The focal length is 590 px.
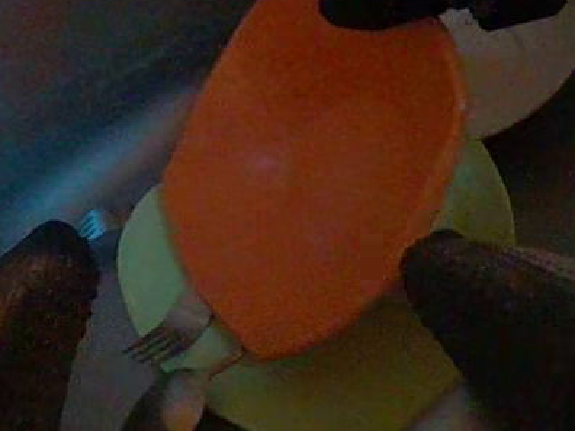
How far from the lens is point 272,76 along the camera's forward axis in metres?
0.322

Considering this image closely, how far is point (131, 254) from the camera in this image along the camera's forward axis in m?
0.372

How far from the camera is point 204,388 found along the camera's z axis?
0.307m

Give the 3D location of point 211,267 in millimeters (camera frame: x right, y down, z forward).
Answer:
(-44, 30, 332)

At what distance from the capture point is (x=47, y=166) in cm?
40.8

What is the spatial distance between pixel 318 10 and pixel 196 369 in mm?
196

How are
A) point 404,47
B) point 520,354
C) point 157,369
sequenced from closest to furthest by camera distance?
point 520,354
point 404,47
point 157,369

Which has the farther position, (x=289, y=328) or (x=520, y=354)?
(x=289, y=328)

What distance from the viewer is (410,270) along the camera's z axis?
0.110 metres

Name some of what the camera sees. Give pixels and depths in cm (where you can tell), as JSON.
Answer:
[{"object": "fork", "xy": [172, 334], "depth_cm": 33.1}, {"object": "spoon", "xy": [163, 408], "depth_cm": 30.0}, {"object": "green plate", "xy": [365, 385]}]

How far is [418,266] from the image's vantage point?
0.349 feet

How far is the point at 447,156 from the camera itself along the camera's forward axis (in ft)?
0.824

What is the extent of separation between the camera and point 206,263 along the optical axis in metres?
0.334

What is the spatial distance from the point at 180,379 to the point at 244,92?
16.3 centimetres

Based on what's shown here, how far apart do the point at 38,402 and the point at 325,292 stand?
21.5 centimetres

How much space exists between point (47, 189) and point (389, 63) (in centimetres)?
26.4

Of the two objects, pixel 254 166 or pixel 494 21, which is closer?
pixel 494 21

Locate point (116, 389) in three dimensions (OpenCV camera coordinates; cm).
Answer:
(-9.7, 10.0, 32.7)
